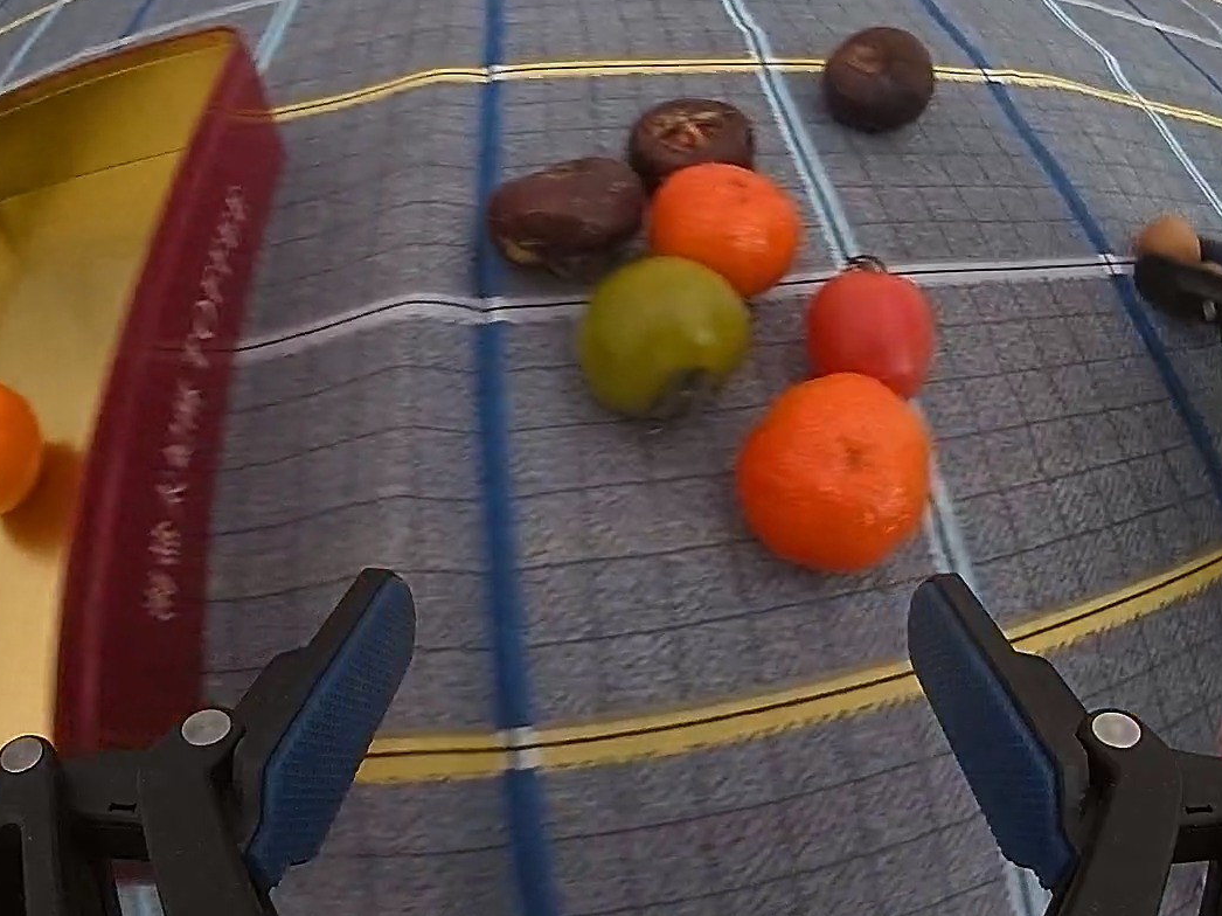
[INFO] width of the green fruit seen at x=665, y=332: 0.037 m
[INFO] Euclidean the small orange fruit seen at x=833, y=469–the tomato seen at x=866, y=321: 0.042 m
[INFO] the small orange fruit seen at x=833, y=469 camera depth: 0.132 m
